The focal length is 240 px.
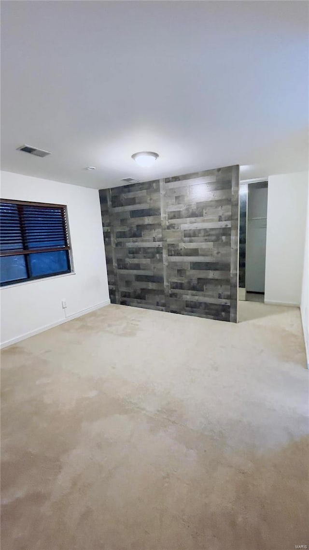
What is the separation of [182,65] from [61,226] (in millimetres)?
3391

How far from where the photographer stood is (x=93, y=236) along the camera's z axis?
15.6 feet

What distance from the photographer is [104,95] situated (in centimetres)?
162

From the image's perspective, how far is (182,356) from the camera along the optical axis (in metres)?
2.89

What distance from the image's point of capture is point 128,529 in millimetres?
1217

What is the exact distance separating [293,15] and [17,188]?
138 inches

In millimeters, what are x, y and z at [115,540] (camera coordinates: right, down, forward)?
(-194, 1308, 1179)

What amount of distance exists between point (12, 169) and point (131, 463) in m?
3.56

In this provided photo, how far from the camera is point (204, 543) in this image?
3.78 ft

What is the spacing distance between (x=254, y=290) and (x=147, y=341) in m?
3.34

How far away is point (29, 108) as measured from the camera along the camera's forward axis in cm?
173

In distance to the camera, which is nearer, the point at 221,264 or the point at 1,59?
the point at 1,59

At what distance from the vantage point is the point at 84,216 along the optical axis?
4.54m

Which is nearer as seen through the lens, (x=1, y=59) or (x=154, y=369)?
(x=1, y=59)

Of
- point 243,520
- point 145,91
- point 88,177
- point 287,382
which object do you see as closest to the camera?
point 243,520

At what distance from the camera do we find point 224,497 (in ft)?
4.41

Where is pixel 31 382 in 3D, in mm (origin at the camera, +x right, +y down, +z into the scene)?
(-1304, 1136, 2527)

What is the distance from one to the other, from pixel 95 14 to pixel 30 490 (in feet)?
8.18

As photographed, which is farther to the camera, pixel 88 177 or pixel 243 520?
pixel 88 177

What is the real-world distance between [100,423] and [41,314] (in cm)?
242

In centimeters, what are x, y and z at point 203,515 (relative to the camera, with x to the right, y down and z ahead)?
(26, 127, 126)

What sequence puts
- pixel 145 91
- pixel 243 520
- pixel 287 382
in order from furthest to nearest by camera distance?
pixel 287 382
pixel 145 91
pixel 243 520

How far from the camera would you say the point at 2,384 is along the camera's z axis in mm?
2498
